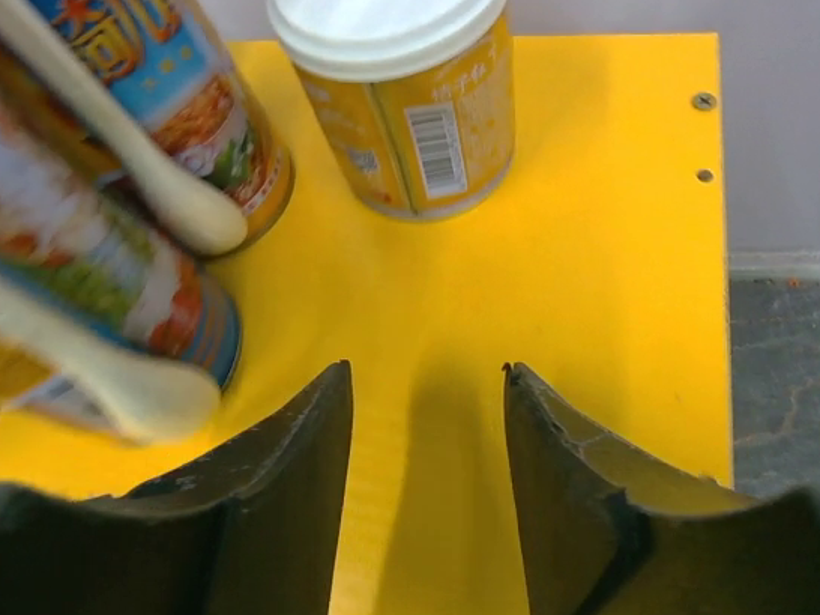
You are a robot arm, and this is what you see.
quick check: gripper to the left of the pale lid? no
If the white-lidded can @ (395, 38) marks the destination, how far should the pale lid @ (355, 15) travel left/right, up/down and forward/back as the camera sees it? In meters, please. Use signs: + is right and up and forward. [0.010, -0.008, -0.004]
